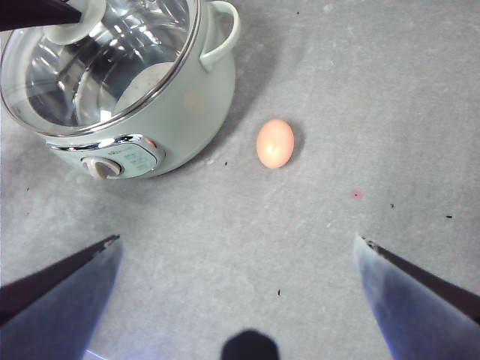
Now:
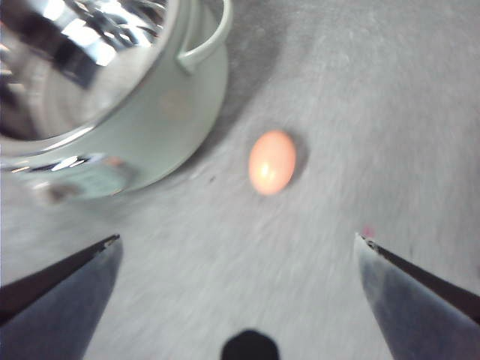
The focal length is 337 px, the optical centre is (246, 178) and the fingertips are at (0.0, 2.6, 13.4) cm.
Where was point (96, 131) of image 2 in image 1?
[134, 115]
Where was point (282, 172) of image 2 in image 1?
[284, 150]
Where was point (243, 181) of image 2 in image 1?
[252, 163]
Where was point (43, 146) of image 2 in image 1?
[87, 129]
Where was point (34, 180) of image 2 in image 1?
[81, 157]
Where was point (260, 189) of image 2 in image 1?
[266, 164]
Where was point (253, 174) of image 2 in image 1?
[260, 154]
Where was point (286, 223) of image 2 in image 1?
[289, 192]
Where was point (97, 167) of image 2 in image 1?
[136, 146]
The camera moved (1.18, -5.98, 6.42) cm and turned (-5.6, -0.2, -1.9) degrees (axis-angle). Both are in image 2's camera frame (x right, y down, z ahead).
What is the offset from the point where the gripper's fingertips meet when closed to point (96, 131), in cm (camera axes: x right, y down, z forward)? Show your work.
Same point in image 1: (134, 115)
Lens distortion: small
With the camera's turn undone = (134, 115) rotated by (5.6, 0.2, 1.9) degrees = (135, 76)
Parallax in y = 76 - 131 = -55 px
Pixels from centre = 76 - 178 = -102 px
Depth = (focal length · move down - pixels from centre · move ahead) / parallax = (337 · (-5.98) - (-102) · 6.42) / (-55) = (-2015.26 - (-654.84)) / (-55) = -1360.42 / (-55) = 24.7 cm
Right of the camera = (x - centre x) · depth / focal length = (96 - 246) · 24.7 / 337 = -11.0 cm
Down from the camera = (y - centre y) · depth / focal length = (131 - 178) · 24.7 / 337 = -3.4 cm
Offset = (right, down, depth) - fingertips = (-11.0, -3.4, 24.7) - (0.0, 2.6, 13.4) = (-11.0, -6.0, 11.3) cm
Between the fingers? no
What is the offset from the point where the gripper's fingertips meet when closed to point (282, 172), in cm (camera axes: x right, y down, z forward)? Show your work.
Same point in image 1: (284, 150)
Lens distortion: small
With the camera's turn undone = (284, 150) rotated by (5.6, 0.2, 1.9) degrees = (287, 118)
Parallax in y = 118 - 172 = -54 px
Pixels from centre = 118 - 178 = -60 px
Depth = (focal length · move down - pixels from centre · move ahead) / parallax = (337 · (-5.98) - (-60) · 6.42) / (-54) = (-2015.26 - (-385.2)) / (-54) = -1630.06 / (-54) = 30.2 cm
Right of the camera = (x - centre x) · depth / focal length = (282 - 246) · 30.2 / 337 = 3.2 cm
Down from the camera = (y - centre y) · depth / focal length = (172 - 178) · 30.2 / 337 = -0.5 cm
Offset = (right, down, depth) - fingertips = (3.2, -0.5, 30.2) - (0.0, 2.6, 13.4) = (3.2, -3.1, 16.8) cm
Between the fingers? no
